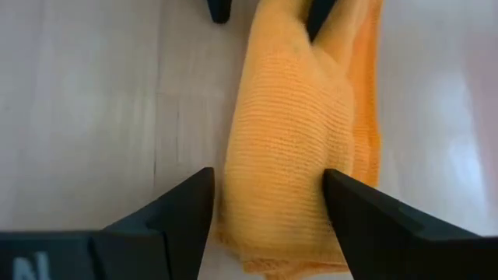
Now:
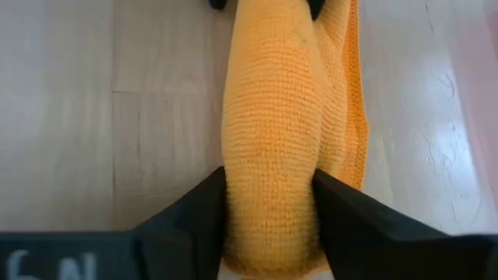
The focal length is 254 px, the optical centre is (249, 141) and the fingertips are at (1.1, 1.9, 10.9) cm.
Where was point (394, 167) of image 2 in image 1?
[406, 175]
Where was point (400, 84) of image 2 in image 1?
[415, 103]
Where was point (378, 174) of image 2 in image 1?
[389, 182]
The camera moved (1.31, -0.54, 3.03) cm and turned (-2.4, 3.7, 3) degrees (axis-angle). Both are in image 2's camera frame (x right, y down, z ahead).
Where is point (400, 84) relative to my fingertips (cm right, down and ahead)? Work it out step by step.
In image 1: (415, 103)
Lens distortion: small
With the camera's turn undone = (415, 103) rotated by (2.4, -3.7, -3) degrees = (391, 86)
Disparity in x = 391 - 400 = -9 px, too small to triangulate
Estimated depth: about 14.5 cm
Right of the camera = (x - centre x) * depth / focal length = (400 - 249) * 14.5 / 254 = 8.6 cm
Down from the camera = (y - centre y) * depth / focal length = (84 - 141) * 14.5 / 254 = -3.3 cm
From the fingertips = (right, down, depth) - fingertips = (8.6, -3.3, 14.5) - (1.1, 1.9, 10.9) = (7.5, -5.2, 3.6) cm
Between the fingers? no
